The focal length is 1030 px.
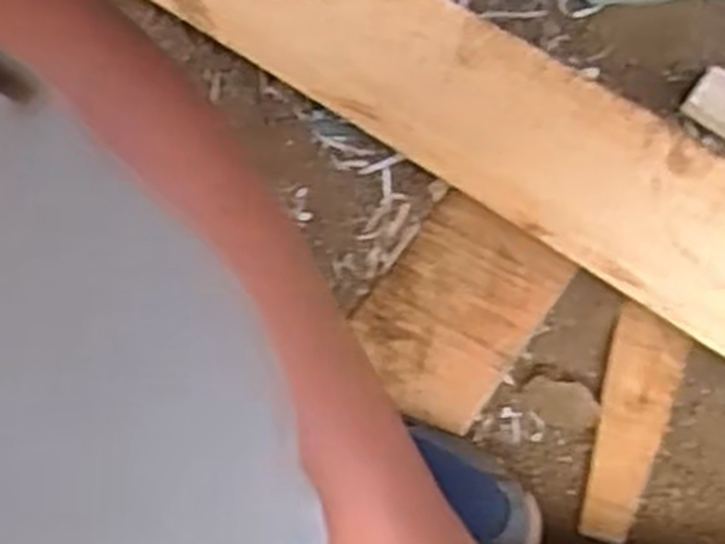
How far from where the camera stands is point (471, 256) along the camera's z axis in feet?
2.067

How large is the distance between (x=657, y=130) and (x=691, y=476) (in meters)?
0.190

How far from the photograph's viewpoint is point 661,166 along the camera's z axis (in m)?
0.576

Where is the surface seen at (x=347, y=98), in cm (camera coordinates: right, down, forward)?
(-0.9, -10.3, 61.7)

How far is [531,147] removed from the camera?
1.930 ft

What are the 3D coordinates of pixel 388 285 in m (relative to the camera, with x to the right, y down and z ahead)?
(0.015, 0.009, 0.629)

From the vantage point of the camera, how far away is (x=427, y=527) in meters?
0.360

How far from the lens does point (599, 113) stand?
58.8 centimetres

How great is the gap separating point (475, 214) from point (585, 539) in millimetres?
207

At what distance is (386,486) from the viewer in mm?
351

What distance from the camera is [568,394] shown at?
1.911 ft

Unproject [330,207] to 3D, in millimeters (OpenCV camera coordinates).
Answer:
(-20, -40, 643)

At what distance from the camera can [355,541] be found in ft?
1.164

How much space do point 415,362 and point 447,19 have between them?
20.4 centimetres

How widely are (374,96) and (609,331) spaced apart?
196 mm

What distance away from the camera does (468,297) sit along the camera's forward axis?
0.618 m

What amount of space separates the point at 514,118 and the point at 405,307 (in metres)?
0.128
